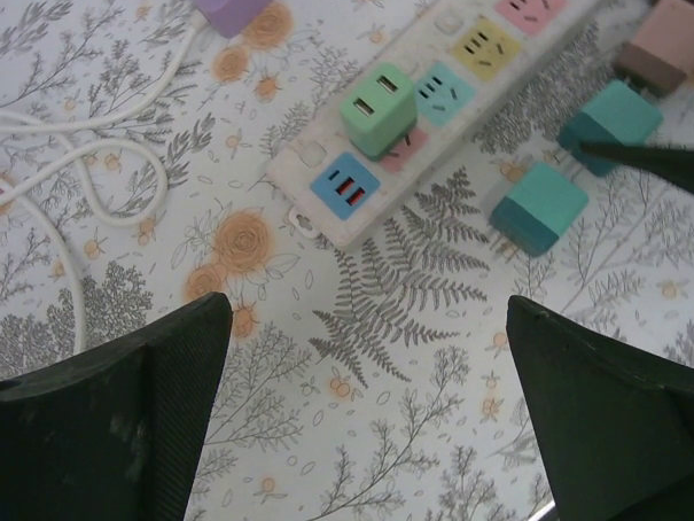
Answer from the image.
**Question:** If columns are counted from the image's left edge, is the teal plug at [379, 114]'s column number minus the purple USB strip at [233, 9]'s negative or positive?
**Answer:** Positive

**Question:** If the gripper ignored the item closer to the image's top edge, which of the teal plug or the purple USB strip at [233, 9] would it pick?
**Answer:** The teal plug

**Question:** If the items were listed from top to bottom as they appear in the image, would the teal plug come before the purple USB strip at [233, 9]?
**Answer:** No

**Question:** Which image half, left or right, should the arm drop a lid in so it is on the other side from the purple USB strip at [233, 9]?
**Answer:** Right

